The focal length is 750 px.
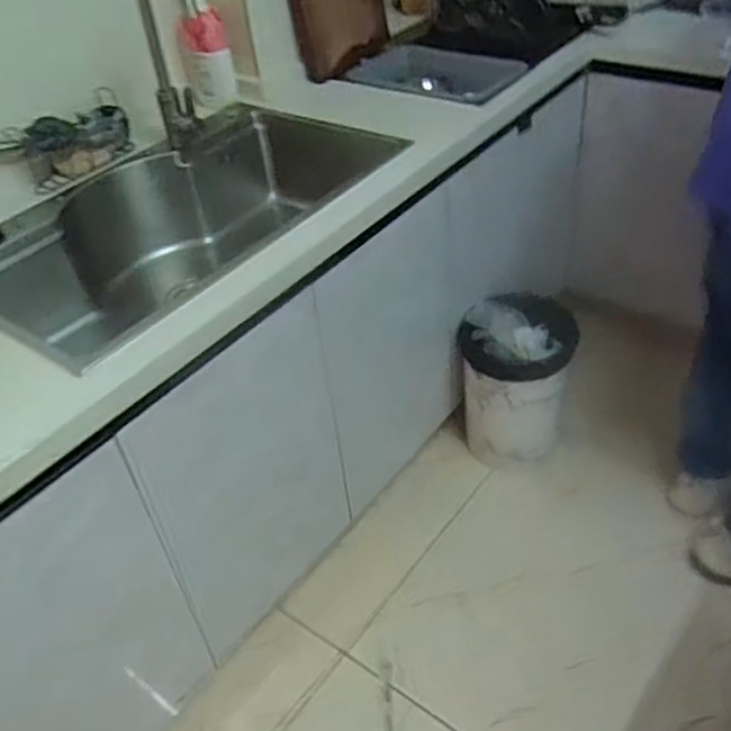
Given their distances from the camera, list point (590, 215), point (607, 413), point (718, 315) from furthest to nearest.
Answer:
point (607, 413)
point (590, 215)
point (718, 315)

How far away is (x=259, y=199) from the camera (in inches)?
64.56

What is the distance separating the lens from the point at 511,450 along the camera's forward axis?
1.721m

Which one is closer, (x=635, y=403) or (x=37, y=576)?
(x=37, y=576)

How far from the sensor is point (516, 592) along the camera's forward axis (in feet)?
5.210

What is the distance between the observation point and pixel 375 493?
1638 millimetres

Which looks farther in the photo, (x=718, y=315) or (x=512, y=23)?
(x=512, y=23)

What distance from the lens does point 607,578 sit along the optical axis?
159.0cm

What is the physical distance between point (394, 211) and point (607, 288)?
107.4 centimetres

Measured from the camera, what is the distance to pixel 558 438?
1736 mm

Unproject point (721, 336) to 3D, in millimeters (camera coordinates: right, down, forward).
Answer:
(682, -55, 1432)

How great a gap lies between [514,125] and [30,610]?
128.4 centimetres

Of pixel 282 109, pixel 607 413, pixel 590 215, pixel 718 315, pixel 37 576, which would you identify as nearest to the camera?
pixel 37 576

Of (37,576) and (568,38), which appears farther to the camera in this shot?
(568,38)

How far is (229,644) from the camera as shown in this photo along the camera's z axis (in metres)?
1.444

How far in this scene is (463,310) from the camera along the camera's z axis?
66.44 inches

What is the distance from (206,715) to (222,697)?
0.163 feet

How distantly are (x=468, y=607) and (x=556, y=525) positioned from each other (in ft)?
0.893

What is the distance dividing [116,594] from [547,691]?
87.3 centimetres

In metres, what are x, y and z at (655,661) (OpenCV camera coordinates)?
(0.574, 0.587, 1.483)

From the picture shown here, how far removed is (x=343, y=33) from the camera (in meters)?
1.700

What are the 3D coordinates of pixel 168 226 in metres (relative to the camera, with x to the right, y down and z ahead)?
(-0.396, -0.278, 1.499)

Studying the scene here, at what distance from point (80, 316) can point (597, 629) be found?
3.912ft
